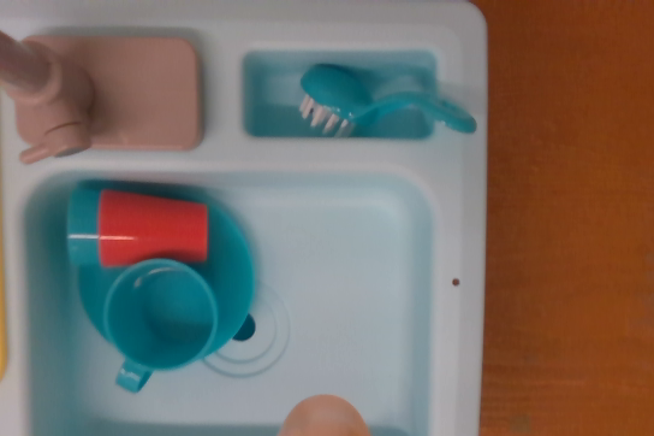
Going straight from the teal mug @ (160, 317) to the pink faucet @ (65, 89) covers 15 cm.
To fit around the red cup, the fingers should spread 3 cm.
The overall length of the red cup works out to 6 cm.
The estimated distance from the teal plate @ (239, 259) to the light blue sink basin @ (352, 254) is 6 cm.
